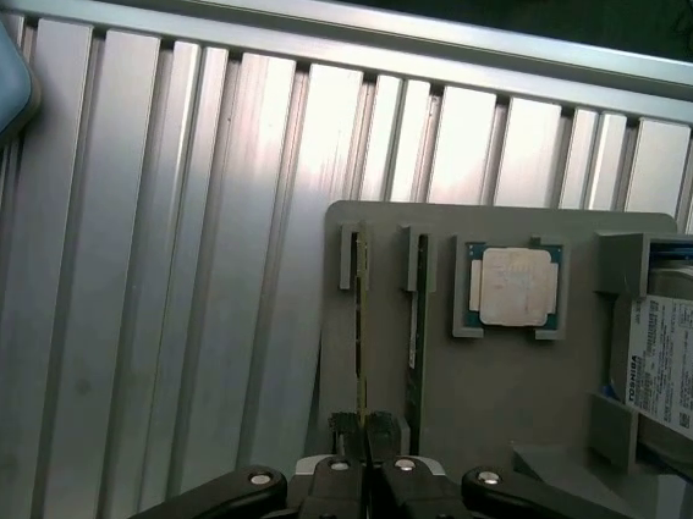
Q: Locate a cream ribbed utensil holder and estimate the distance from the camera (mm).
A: cream ribbed utensil holder not found
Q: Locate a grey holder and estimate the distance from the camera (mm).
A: [484, 395], 282 mm
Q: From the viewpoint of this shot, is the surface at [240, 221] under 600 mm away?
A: yep
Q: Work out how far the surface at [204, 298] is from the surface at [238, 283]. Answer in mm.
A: 22 mm
